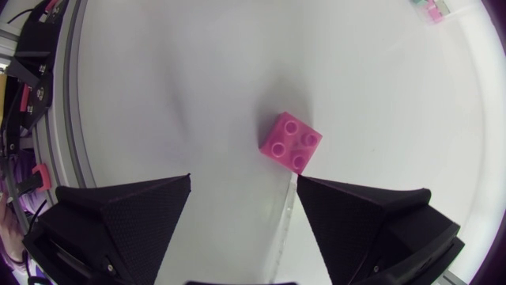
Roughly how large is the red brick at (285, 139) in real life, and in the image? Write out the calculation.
Physical span ≈ 3.2 cm
Opposite edges: (270, 130), (311, 155)
Span in the image = √((311 − 270)² + (155 − 130)²) = 48 px
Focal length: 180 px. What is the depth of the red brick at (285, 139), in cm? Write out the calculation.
Distance = focal length × physical span / span in the image = 180 × 3.2 / 48 = 12.0 cm
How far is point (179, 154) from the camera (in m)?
0.133
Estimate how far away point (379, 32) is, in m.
0.132
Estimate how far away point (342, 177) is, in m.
0.135
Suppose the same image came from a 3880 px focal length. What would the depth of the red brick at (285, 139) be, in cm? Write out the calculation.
Distance = focal length × physical span / span in the image = 3880 × 3.2 / 48 = 258.7 cm
